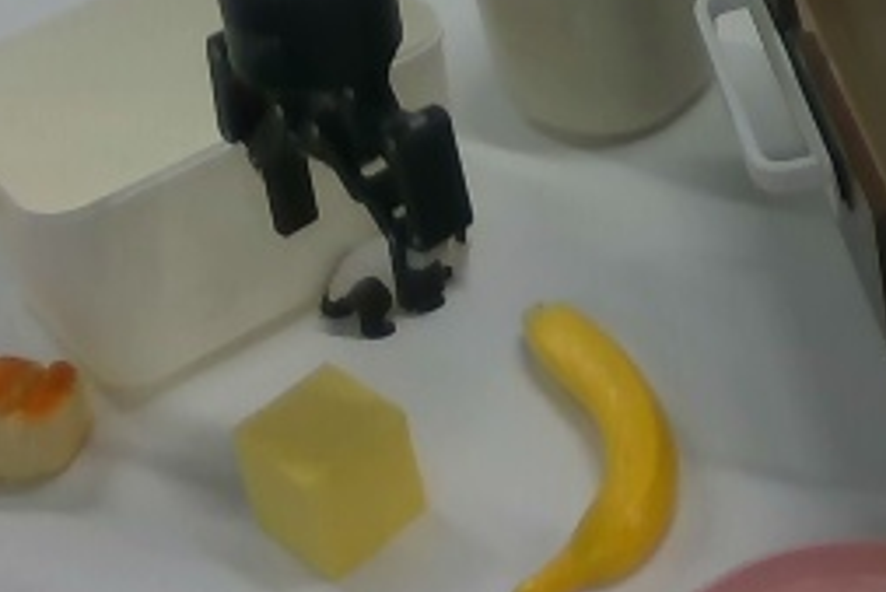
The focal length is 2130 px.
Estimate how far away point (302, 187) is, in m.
0.999
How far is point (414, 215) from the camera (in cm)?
89.6
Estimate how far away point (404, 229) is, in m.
0.914
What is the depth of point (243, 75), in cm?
89.6
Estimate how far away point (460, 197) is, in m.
0.907
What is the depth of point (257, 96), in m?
0.995
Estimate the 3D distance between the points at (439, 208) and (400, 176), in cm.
3.4
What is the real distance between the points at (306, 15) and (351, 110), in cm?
5.1
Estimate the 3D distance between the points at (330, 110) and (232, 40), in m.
0.052
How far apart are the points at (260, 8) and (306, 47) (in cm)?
2.5
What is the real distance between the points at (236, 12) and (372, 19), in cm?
5.6
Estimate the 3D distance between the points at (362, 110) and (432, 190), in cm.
4.5
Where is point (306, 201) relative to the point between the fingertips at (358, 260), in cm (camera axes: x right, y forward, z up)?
-2.8, 2.5, 2.6
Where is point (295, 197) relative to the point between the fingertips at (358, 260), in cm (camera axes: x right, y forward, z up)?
-3.2, 1.9, 2.8
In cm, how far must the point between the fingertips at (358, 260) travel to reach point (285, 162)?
5.8
